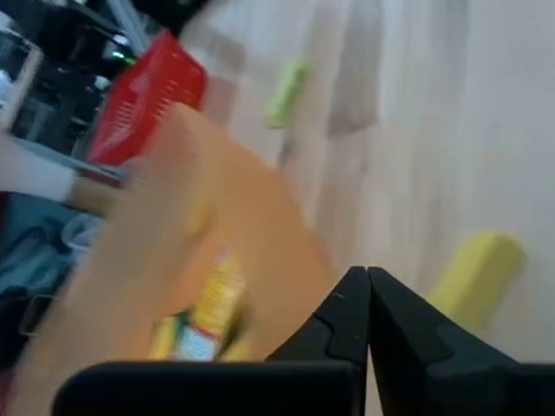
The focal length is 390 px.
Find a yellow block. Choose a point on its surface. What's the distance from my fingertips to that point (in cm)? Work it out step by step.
Where the fingertips would meet: pixel (368, 282), depth ≈ 10.9 cm
Yellow block: pixel (488, 258), depth ≈ 13.5 cm
Forward = object depth - fingertip depth = 13.5 - 10.9 = 2.6 cm
Right of the fingertips ≈ 4.4 cm
Down from the fingertips ≈ -0.4 cm
Total distance = √(forward² + right² + down²) = √(2.6² + 4.4² + (-0.4)²) = 5.1 cm
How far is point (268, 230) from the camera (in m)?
0.192
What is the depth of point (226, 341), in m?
0.204
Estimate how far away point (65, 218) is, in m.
0.388
